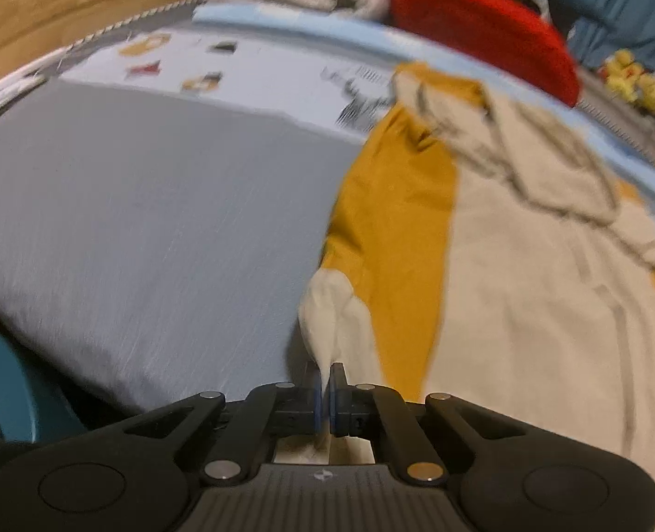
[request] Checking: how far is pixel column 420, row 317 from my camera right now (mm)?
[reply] approx. 233 mm
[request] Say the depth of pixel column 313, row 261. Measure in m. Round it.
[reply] approx. 0.28 m
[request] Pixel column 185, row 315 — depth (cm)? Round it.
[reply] approx. 23 cm
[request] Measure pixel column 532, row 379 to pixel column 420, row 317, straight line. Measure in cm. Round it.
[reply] approx. 10 cm
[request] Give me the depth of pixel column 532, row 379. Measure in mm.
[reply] approx. 215 mm
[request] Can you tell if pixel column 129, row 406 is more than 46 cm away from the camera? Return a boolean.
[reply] false
